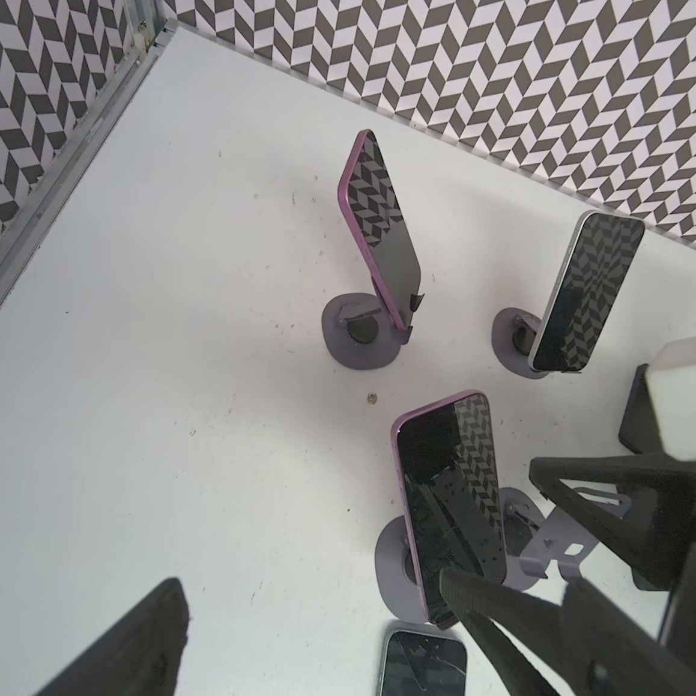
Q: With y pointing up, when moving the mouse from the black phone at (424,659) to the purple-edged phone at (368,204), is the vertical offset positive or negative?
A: positive
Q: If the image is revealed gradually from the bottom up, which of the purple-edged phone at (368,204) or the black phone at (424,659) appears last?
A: the purple-edged phone
